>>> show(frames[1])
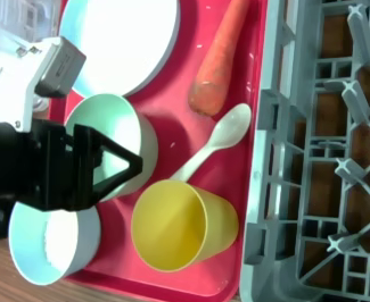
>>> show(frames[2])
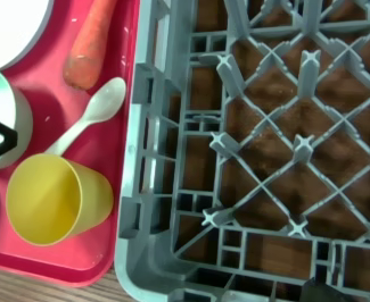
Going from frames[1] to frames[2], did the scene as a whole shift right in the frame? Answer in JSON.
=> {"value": "no"}
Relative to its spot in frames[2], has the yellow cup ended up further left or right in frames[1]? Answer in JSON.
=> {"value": "right"}
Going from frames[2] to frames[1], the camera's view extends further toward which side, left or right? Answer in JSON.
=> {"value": "left"}
